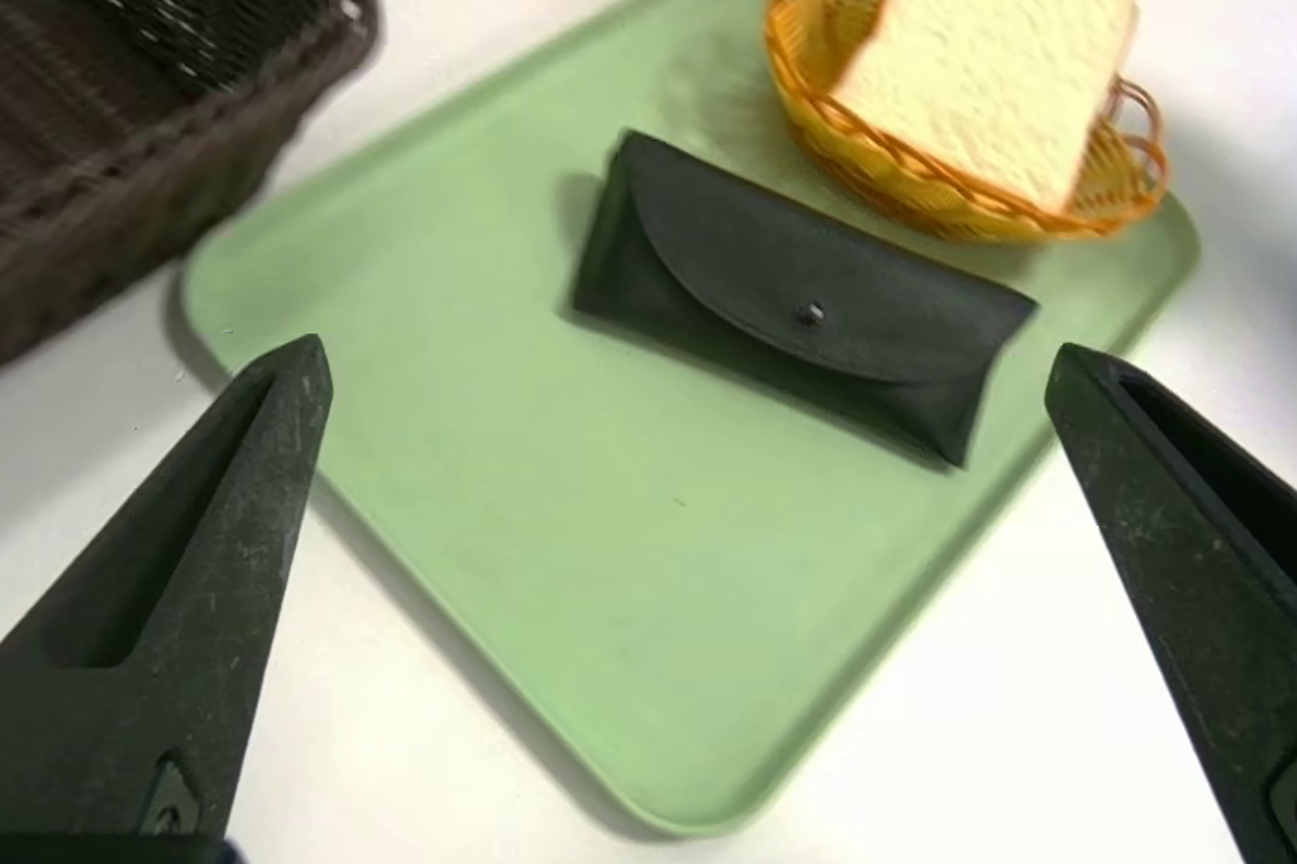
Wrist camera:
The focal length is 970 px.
Compute the depth of the black case in camera coordinates. Give it in cm. -> 35.3 cm
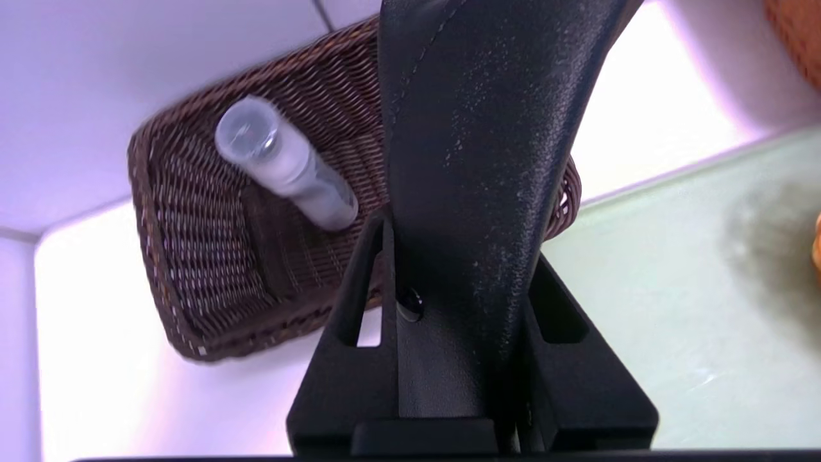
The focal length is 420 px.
Compute the depth of the translucent white bottle in camera coordinates. Give it in cm. -> 23.4 cm
